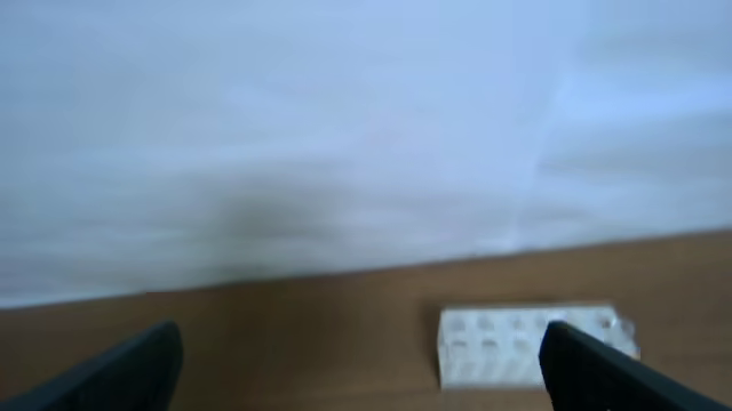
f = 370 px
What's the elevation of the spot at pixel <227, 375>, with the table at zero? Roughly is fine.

0 inches

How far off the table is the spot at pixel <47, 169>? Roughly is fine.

10 inches

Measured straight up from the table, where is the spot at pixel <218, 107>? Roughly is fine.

11 inches

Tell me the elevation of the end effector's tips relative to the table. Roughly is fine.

14 inches

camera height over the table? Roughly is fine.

18 inches

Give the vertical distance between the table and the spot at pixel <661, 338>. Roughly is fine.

0 inches

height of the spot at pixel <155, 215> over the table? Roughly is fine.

6 inches

